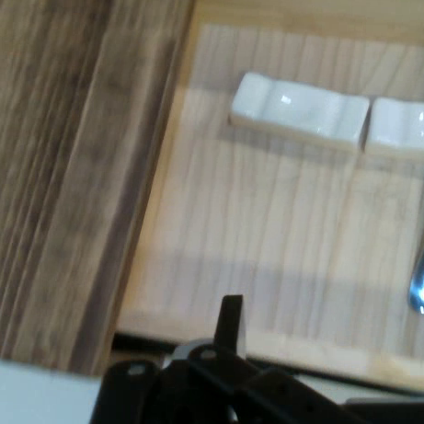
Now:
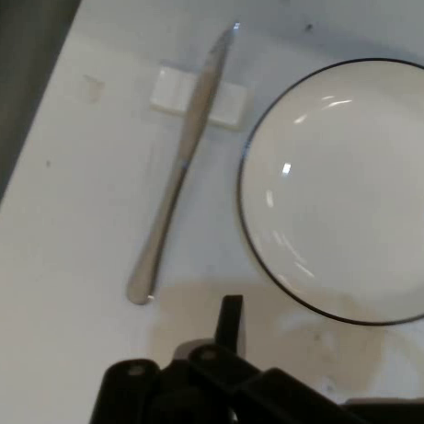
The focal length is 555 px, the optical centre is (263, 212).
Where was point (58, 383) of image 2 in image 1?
out of view
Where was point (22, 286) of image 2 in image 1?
out of view
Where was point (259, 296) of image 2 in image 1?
out of view
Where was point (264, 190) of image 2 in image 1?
out of view
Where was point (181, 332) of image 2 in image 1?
out of view
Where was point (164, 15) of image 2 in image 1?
out of view
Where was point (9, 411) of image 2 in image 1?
out of view
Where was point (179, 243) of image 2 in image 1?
out of view
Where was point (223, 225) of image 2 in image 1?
out of view
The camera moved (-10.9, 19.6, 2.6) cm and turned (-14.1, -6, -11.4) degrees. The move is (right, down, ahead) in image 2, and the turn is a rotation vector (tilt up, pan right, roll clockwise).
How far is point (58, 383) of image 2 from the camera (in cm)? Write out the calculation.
Same point in image 1: out of view, so can't triangulate
Depth by eye ≈ 43.2 cm
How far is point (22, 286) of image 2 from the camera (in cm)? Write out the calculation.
Same point in image 1: out of view, so can't triangulate
Depth by eye ≈ 44.4 cm
